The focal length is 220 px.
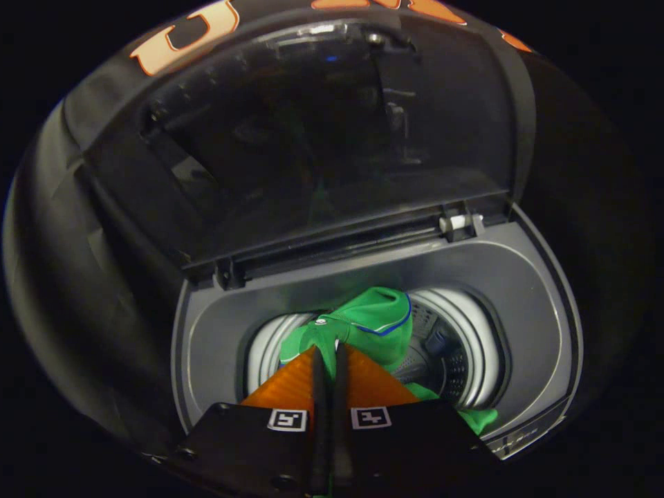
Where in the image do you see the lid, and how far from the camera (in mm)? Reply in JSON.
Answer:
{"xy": [330, 138], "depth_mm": 169}

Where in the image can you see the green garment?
[375, 321]

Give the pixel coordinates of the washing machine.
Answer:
(524,290)

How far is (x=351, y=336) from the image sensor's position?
13.3 cm

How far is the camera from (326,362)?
11.2 centimetres

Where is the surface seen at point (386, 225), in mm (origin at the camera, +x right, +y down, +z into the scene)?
(52, -26, 210)

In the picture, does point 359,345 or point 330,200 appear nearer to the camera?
point 359,345

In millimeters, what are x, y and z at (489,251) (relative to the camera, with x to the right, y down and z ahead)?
(156, 2, 180)

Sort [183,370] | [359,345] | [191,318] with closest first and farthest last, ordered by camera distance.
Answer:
[359,345]
[183,370]
[191,318]

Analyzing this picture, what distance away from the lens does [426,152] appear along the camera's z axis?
0.17 m

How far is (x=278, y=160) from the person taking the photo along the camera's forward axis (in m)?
0.18

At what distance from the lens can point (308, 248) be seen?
230 millimetres

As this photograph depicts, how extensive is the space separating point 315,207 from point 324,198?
1.4 centimetres

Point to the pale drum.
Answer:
(469, 346)

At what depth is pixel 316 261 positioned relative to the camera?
0.745 ft

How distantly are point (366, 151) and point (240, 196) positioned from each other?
13.1 cm

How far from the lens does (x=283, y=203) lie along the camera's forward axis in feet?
0.70

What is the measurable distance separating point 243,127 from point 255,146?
25mm

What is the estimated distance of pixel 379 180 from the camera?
0.20 meters

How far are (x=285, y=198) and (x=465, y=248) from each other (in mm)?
184

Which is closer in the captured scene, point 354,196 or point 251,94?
point 251,94
